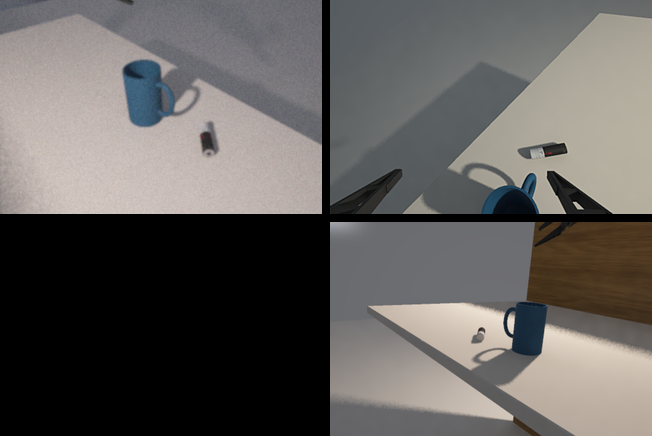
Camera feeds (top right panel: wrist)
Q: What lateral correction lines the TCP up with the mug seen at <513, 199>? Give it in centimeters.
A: 4.8 right
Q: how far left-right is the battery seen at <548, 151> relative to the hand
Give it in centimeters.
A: 12.5 right
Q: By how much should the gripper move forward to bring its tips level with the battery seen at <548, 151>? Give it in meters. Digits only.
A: 0.221
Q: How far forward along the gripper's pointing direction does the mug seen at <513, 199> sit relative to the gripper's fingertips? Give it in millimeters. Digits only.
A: 152
